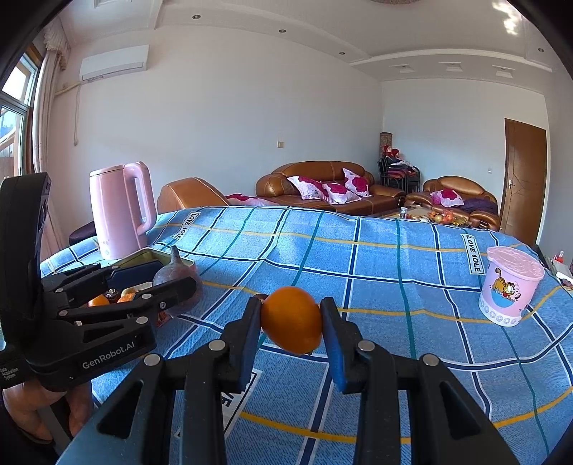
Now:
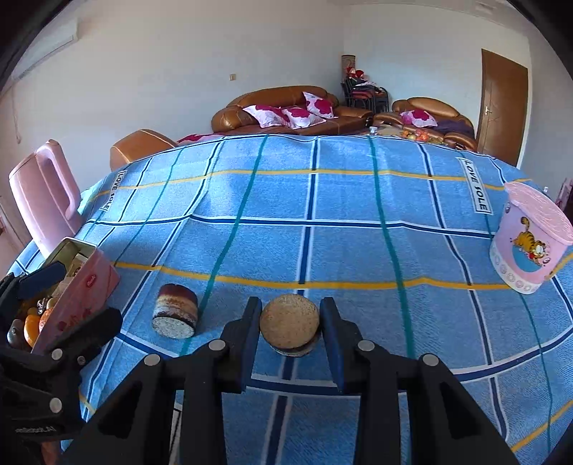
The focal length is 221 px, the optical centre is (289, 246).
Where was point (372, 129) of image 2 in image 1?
[403, 209]
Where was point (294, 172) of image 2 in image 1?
[342, 241]
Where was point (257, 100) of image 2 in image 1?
[300, 171]
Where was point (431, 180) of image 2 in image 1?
[438, 251]
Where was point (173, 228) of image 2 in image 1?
[249, 265]
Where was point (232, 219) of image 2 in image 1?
[297, 267]
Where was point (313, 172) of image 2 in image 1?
[355, 243]
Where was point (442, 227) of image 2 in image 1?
[443, 284]
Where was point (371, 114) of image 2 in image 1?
[403, 194]
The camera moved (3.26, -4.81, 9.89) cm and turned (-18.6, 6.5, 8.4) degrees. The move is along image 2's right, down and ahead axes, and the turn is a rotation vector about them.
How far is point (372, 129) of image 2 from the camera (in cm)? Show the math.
In image 1: (403, 209)
Lens distortion: too large to triangulate
Depth ≈ 141.9 cm
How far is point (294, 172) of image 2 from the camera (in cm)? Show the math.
In image 1: (342, 241)
Lens distortion: small
Corrected for the turn = (342, 241) rotated by (18.6, -6.5, -8.4) degrees = (312, 161)
Disparity in x = 312 − 294 = 18 px
Pixels from centre = 312 − 289 = 23 px
Depth = (focal length × move right − pixels from centre × move ahead) ÷ disparity = (221 × 3.26 − 23 × 9.89) ÷ 18 = (720.46 − 227.47) ÷ 18 = 492.99 ÷ 18 = 27.4 cm
